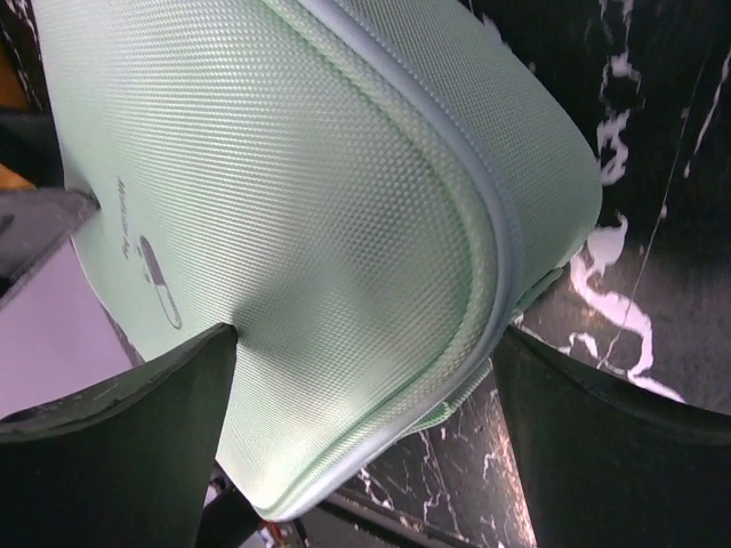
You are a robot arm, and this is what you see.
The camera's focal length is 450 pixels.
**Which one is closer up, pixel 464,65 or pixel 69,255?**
pixel 464,65

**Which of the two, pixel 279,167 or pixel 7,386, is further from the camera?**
pixel 7,386

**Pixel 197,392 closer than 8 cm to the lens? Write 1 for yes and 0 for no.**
0

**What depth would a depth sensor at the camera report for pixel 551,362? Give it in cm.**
10.6 cm

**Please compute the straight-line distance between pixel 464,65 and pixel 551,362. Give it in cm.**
7.4 cm

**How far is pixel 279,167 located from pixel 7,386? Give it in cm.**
72.3 cm

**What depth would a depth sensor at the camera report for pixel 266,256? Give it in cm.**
12.4 cm

